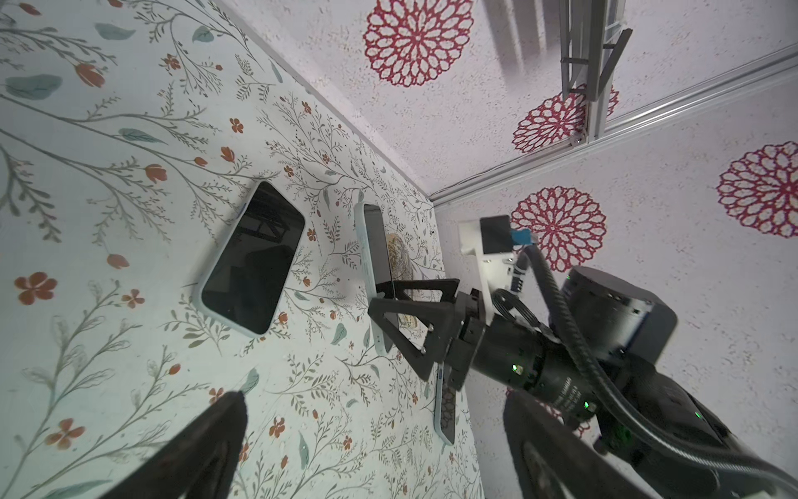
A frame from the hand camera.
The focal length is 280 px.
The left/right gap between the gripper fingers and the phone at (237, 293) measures 0.122 m to the left.
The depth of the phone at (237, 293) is 0.241 m.
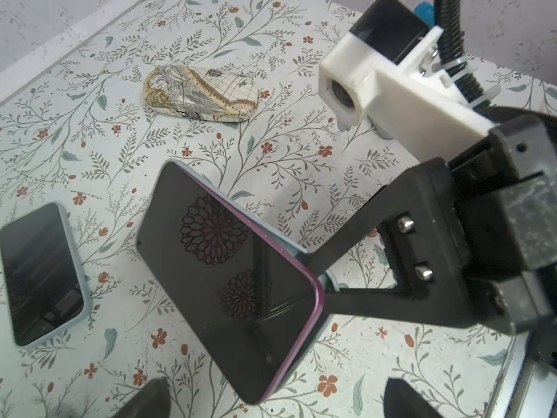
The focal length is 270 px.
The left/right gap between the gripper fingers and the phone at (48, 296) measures 0.237 m to the left.
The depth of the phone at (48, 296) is 0.276 m.
